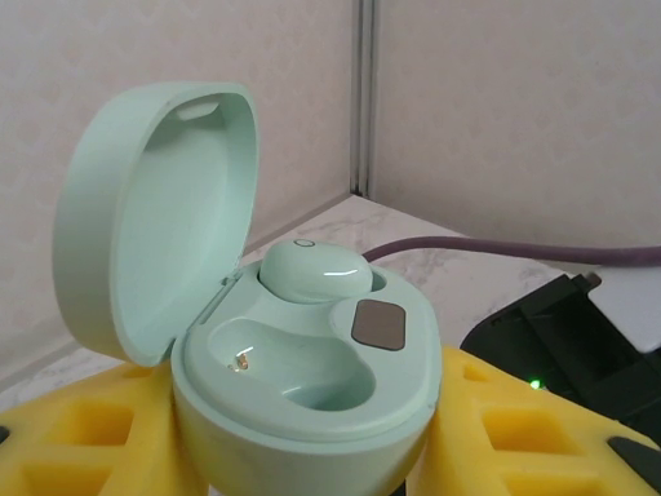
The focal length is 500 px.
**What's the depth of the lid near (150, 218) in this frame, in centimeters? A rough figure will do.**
8 cm

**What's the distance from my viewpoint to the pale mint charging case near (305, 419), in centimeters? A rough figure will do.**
6 cm

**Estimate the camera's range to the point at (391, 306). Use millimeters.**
90 mm

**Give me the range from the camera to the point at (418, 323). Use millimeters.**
86 mm

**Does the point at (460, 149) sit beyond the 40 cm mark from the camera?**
yes

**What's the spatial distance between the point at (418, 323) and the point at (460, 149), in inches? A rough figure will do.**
32 in

